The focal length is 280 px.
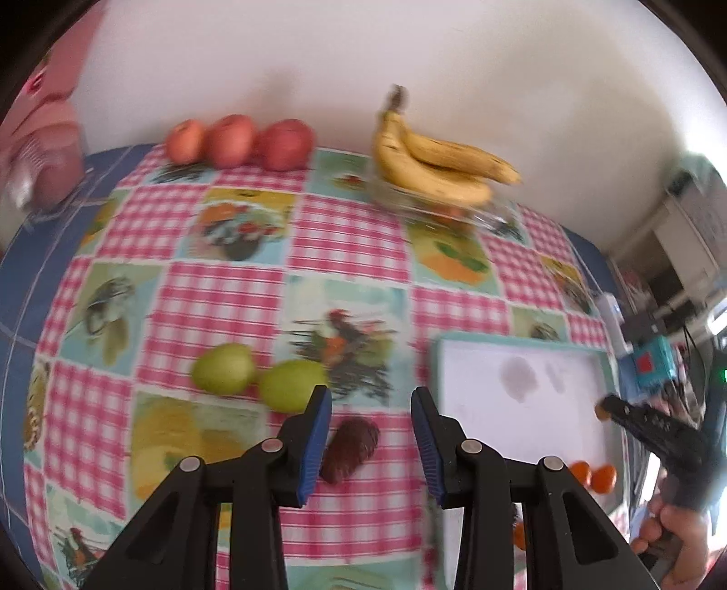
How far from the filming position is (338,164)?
35.0cm

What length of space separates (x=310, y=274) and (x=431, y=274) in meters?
0.12

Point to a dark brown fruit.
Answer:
(350,449)

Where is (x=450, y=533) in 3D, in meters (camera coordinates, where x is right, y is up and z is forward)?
(0.068, -0.176, 0.172)

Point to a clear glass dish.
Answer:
[436,209]

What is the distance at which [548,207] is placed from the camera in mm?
442

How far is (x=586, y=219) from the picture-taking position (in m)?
0.45

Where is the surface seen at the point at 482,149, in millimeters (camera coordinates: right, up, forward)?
(184, 275, 361)

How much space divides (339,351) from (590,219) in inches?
24.37

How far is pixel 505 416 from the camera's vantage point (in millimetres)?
233

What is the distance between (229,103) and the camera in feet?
0.92

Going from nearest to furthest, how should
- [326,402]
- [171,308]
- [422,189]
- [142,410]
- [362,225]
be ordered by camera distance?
1. [326,402]
2. [142,410]
3. [171,308]
4. [422,189]
5. [362,225]

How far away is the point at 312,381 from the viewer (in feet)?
0.59

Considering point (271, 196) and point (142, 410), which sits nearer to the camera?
point (142, 410)

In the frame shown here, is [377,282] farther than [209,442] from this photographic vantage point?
Yes

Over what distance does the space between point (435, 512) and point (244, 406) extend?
0.17 m

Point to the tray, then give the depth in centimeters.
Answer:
(518, 395), 24.8 centimeters

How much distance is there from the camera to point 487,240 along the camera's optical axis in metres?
0.35

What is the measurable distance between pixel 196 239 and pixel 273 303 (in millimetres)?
113

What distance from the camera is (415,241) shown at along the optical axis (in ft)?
0.99
